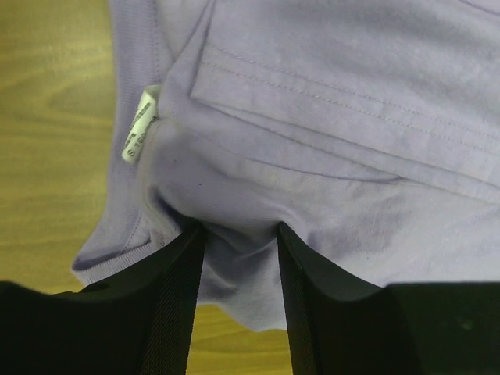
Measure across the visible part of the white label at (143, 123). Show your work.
Actual size: about 3.6 cm
Edge pixels: (129, 163), (157, 85)
Size in pixels = sqrt((157 - 129)^2 + (163 - 85)^2) = 83 px
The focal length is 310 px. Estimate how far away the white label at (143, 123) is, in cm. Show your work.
Distance from the camera = focal length * actual size / size in pixels = 310 * 3.6 / 83 = 13.4 cm
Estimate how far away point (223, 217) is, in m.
0.145
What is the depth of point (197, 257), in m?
0.122
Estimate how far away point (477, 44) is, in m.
0.130
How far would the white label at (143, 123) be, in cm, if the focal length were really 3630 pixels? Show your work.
Distance from the camera = focal length * actual size / size in pixels = 3630 * 3.6 / 83 = 157.4 cm
